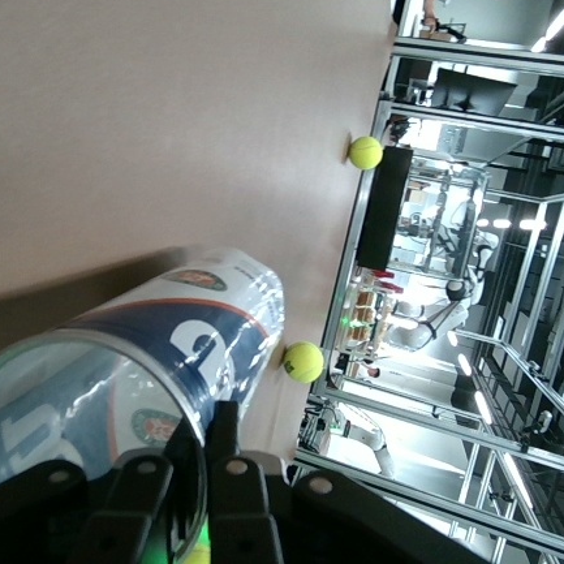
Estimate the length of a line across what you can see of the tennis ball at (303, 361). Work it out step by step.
Actual size ≈ 6.4 cm
Endpoints: (295, 378), (312, 344)
Size in the image = √((312 - 295)² + (378 - 344)²) = 38 px
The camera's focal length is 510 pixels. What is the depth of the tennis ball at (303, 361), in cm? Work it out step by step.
Depth = focal length · actual size / size in the image = 510 · 6.4 / 38 = 85.9 cm
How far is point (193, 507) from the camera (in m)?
0.131
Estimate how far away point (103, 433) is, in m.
0.192
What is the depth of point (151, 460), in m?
0.120
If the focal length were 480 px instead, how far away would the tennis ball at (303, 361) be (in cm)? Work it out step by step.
Depth = focal length · actual size / size in the image = 480 · 6.4 / 38 = 80.8 cm
